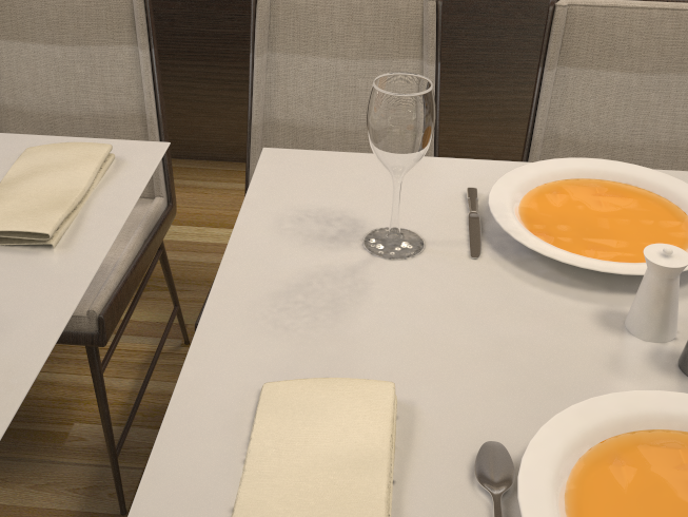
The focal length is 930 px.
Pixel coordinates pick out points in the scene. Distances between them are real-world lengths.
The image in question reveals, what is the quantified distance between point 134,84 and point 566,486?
1299 millimetres

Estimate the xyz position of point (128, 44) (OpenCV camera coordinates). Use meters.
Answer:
(-0.43, -0.42, 1.82)

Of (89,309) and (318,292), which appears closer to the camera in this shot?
(318,292)

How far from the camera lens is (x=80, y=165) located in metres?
1.38

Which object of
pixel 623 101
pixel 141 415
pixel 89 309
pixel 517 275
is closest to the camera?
pixel 517 275

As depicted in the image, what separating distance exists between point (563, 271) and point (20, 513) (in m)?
1.20

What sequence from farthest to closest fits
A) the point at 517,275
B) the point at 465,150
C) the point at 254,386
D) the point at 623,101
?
the point at 465,150, the point at 623,101, the point at 517,275, the point at 254,386

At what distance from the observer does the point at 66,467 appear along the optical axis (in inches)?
76.3

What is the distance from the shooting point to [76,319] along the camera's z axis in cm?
158

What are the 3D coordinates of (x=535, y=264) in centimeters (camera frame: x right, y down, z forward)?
(25, 1, 122)

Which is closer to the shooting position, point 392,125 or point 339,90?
point 392,125

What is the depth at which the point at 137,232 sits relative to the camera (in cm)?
181

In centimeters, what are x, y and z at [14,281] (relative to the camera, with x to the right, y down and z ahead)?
(-41, 3, 116)

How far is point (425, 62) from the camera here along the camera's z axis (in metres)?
1.79

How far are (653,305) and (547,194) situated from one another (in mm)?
315

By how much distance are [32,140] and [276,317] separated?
0.63 meters

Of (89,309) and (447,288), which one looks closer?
(447,288)

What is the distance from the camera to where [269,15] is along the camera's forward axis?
1776mm

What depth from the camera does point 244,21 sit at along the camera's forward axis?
9.41ft

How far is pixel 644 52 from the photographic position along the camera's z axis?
5.72 ft

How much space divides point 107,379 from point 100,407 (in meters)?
0.49

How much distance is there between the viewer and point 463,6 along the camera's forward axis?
2.79m

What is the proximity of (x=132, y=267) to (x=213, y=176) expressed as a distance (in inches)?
53.0
